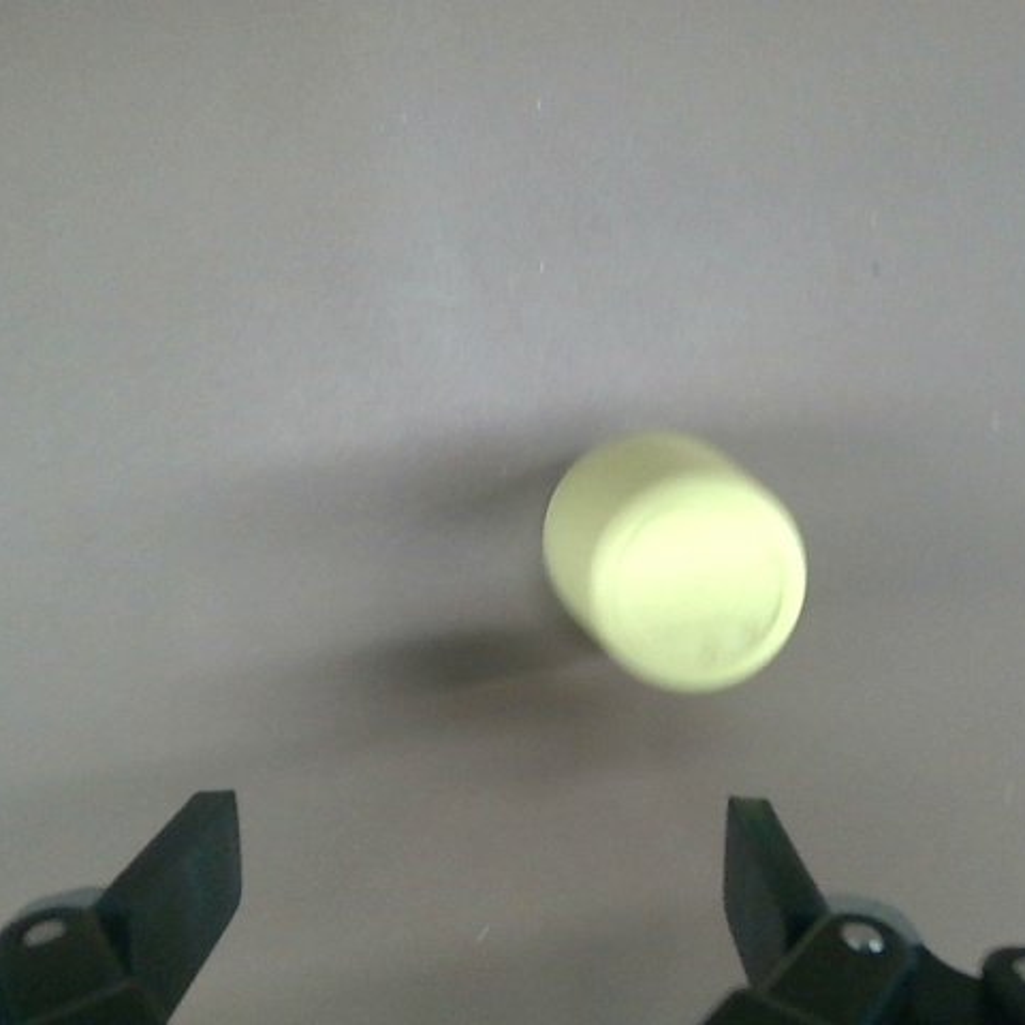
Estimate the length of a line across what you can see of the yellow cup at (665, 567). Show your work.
True size ≈ 6.0 cm
Opposite edges: (593, 640), (755, 479)
Size in pixels = sqrt((755 - 593)^2 + (640 - 479)^2) = 228 px
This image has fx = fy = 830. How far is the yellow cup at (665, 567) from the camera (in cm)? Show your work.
Distance = focal length * true size / size in pixels = 830 * 6.0 / 228 = 21.8 cm
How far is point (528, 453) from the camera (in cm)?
29.0
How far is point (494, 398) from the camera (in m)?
0.288
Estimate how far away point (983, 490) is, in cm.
29.6
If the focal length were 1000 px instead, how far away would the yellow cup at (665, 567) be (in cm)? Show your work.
Distance = focal length * true size / size in pixels = 1000 * 6.0 / 228 = 26.3 cm
